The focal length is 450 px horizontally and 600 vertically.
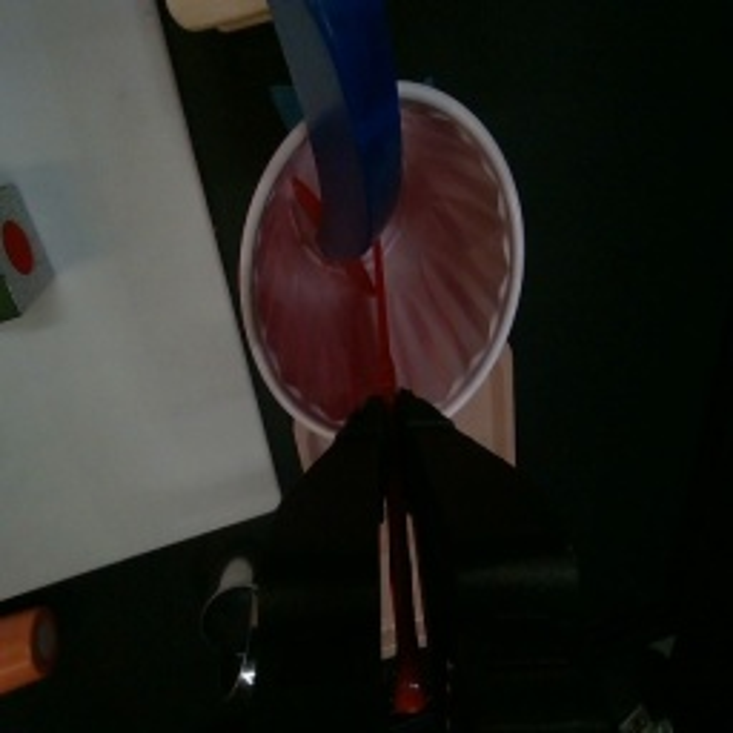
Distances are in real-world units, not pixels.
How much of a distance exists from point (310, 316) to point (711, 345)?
342 mm

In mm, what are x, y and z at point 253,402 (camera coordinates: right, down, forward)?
(-76, 17, 293)

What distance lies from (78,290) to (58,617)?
20.1cm

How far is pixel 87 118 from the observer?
21.7 cm

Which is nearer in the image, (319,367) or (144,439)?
(319,367)

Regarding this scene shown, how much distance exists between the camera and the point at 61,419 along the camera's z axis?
272 mm

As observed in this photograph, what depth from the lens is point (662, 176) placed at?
0.291 metres

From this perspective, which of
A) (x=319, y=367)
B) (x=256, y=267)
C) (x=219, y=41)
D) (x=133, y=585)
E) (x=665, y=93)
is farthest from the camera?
(x=133, y=585)

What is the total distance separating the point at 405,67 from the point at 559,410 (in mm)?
226

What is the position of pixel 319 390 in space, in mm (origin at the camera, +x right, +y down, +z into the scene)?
(-21, 7, 186)

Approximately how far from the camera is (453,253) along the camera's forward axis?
0.193 m

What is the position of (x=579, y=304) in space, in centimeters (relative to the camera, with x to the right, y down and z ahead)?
(14.9, -3.3, 31.7)

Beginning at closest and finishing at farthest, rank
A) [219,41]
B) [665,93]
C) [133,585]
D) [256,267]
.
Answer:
[256,267], [219,41], [665,93], [133,585]

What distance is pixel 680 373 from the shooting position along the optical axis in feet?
1.185

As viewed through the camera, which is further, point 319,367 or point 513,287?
point 319,367

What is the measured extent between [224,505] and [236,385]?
0.075 m

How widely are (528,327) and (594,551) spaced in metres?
0.216

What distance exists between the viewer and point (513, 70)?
0.249 meters

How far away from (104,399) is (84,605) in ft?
0.457

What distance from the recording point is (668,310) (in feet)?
1.097

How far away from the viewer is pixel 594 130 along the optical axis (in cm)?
27.1

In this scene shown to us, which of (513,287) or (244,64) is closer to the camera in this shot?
(513,287)

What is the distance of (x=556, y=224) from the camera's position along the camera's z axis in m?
0.290
